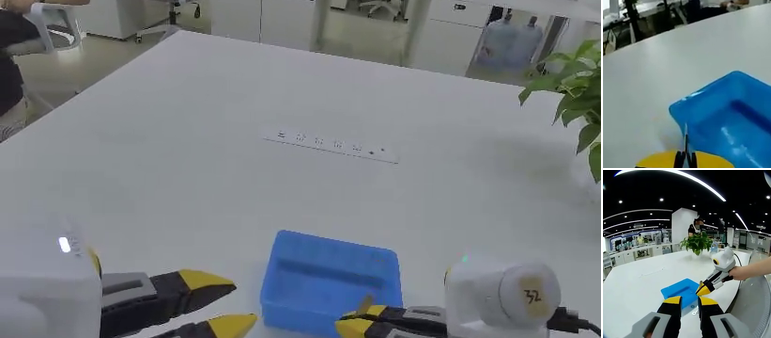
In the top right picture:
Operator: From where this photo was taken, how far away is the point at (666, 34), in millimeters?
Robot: 691 mm
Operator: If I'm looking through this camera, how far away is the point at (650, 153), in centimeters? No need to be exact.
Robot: 22 cm
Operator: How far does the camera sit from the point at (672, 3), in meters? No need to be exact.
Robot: 1.98 m
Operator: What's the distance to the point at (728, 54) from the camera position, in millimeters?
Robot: 423 mm
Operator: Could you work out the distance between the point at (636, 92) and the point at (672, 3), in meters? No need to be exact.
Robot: 1.93 m
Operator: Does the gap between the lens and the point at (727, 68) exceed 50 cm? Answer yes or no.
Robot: no
